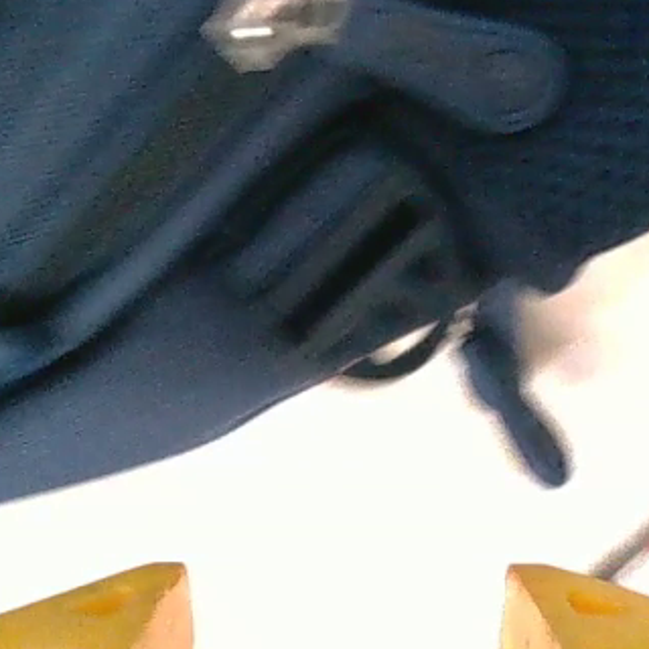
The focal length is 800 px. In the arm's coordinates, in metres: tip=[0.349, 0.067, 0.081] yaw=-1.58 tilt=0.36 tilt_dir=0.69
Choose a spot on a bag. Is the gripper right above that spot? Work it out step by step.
Bag: at (114, 116)
Going straight down, the gripper lands at: (429, 415)
Gap right in the image ≈ -0.037 m
Gap up in the image ≈ 0.058 m
Image right, in the arm's axes = (cos(yaw), sin(yaw)) = (cos(-1.58), sin(-1.58)) = (-0.009, -1.000)
Image up, in the arm's axes = (-sin(yaw), cos(yaw)) = (1.000, -0.009)
Move = gap right × image right + gap up × image up = -0.037 × (-0.009, -1.000) + 0.058 × (1.000, -0.009) = (0.058, 0.036) m
Target = tip + move = (0.349, 0.067) + (0.058, 0.036) = (0.407, 0.103) m
Distance to move = √(0.058² + 0.036²) = 0.068 m
Lined up (within 0.02 m)? 0.068 ≥ 0.02, so no
